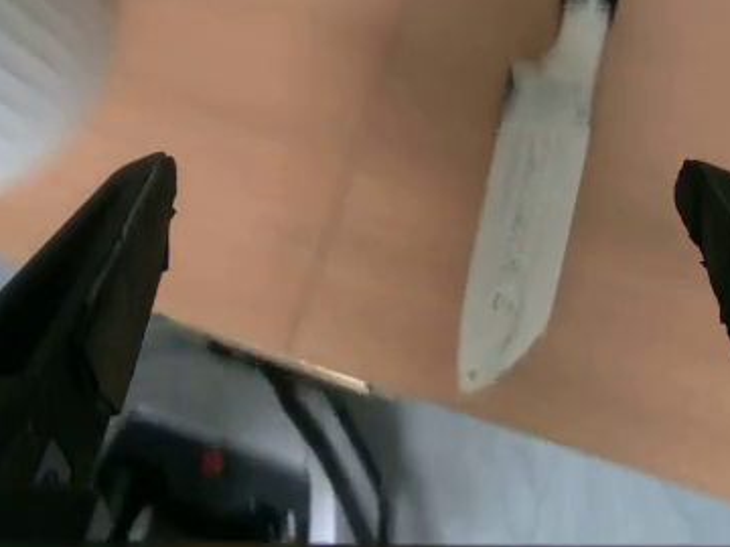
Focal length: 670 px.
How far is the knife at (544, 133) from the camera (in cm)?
33.1
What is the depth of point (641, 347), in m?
0.313
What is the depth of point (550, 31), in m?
0.361
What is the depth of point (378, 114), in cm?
35.6
